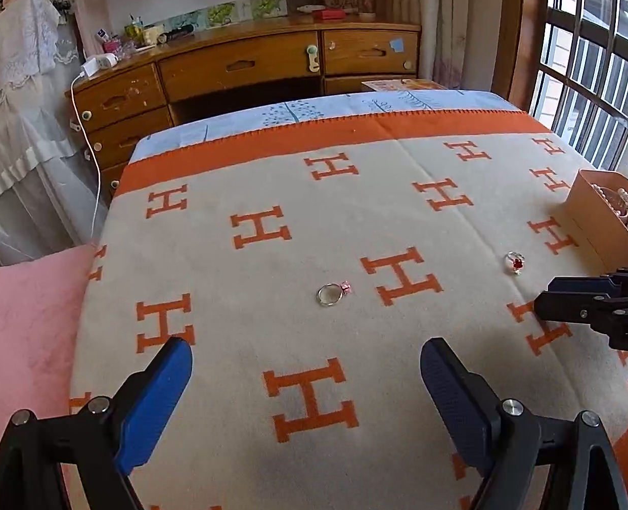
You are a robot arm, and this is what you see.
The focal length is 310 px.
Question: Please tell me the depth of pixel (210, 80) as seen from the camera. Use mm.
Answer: Estimated at 809 mm.

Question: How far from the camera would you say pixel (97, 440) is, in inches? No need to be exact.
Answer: 2 in or so.

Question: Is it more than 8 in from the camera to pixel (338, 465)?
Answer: no

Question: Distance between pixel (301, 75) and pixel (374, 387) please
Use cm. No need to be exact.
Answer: Just about 94 cm.

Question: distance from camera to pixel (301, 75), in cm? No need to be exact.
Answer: Pixel (301, 75) sits about 86 cm away.

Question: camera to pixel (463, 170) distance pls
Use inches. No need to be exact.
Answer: Roughly 12 in.

